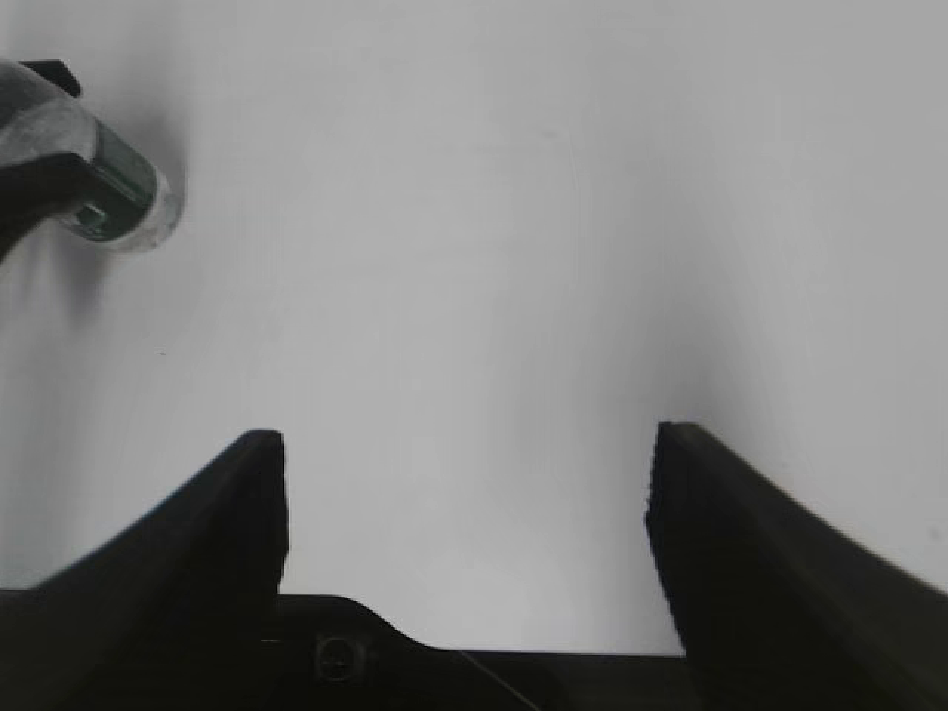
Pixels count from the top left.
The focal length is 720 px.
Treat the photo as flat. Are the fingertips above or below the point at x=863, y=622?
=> above
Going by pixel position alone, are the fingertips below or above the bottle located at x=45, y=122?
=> below
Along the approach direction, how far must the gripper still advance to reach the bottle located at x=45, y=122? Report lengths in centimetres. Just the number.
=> 26.2
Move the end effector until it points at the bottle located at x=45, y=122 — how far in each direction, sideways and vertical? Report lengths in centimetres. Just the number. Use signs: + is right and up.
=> -19.6, +1.9
